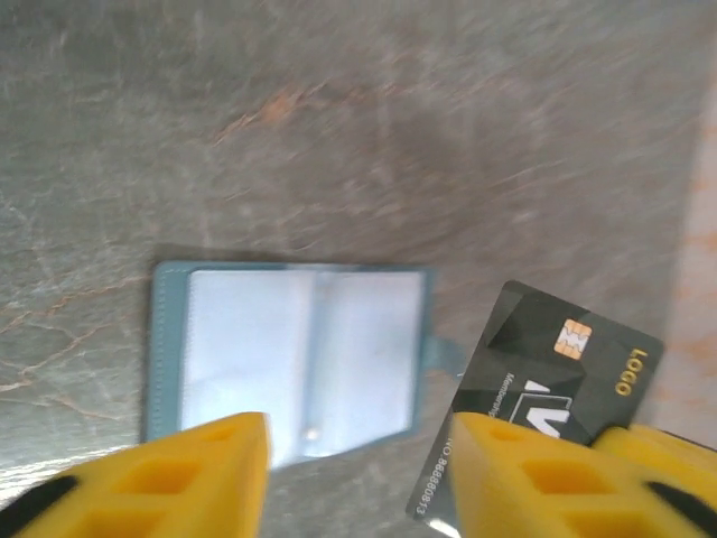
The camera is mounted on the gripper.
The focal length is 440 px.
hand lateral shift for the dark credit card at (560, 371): Right: 6.4 cm.
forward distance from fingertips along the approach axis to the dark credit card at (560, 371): 4.2 cm.
